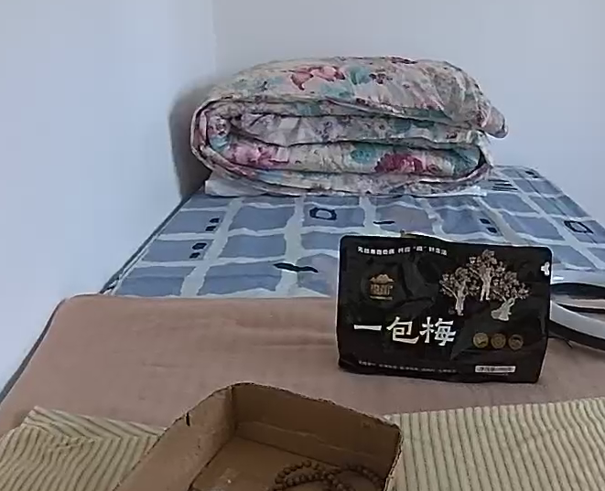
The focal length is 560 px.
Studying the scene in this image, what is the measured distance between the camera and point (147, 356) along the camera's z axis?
0.649 meters

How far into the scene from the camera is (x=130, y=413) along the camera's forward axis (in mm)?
544

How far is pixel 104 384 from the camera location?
0.592 m

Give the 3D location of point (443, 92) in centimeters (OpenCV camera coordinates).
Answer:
(32.0, -36.1, 124.9)

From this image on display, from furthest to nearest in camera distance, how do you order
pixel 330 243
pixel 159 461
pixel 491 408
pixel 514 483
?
pixel 330 243 > pixel 491 408 > pixel 514 483 > pixel 159 461

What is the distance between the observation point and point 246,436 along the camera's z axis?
49.3 cm

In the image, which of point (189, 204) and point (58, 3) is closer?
point (58, 3)

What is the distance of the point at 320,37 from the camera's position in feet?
5.539

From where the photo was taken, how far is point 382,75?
4.181ft

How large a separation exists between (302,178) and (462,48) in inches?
30.03

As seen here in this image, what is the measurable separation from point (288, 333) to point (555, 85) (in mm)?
1451

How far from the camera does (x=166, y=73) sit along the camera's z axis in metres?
1.242

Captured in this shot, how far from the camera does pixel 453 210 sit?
1243 millimetres

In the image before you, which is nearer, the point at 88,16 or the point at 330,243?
the point at 88,16

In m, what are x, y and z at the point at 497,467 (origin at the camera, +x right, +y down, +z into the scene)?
(0.179, 0.193, 0.459)

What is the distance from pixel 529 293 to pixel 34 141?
639mm

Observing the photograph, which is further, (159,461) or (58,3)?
(58,3)

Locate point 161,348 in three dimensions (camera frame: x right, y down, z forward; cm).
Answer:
(-17.3, 12.3, 66.9)

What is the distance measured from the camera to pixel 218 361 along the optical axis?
64.0cm

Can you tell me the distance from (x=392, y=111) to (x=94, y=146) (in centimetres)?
67.8

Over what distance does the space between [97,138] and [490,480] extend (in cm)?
78.0

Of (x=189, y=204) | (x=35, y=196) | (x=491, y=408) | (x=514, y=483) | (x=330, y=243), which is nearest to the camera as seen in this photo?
(x=514, y=483)

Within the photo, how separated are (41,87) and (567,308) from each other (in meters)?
0.754
